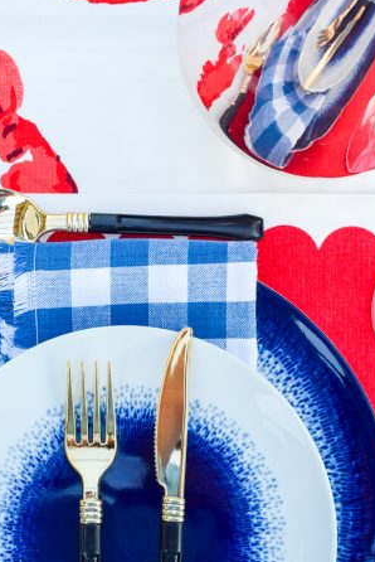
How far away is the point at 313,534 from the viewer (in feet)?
1.83

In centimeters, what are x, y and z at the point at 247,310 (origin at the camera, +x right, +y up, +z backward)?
(4, -2, -59)

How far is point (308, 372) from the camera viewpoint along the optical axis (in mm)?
598

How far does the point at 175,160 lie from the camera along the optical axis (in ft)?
2.11

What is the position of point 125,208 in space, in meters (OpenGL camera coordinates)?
(-0.04, 0.05, -0.64)

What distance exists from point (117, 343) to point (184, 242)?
8 centimetres

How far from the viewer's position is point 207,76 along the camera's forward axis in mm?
543

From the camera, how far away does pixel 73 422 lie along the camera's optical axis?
0.56 meters

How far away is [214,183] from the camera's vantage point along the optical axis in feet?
2.11

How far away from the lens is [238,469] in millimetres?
566

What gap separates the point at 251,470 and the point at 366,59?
0.79ft

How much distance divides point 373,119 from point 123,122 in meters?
0.20

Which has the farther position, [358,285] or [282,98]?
[358,285]

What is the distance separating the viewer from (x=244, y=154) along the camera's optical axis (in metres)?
0.59

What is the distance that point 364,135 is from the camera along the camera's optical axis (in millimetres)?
518

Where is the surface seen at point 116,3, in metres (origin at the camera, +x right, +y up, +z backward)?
(-0.05, 0.18, -0.65)

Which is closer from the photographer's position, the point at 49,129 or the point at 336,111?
the point at 336,111

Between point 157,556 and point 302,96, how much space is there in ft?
0.90

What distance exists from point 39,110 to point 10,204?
72mm

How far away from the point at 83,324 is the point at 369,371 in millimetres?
184
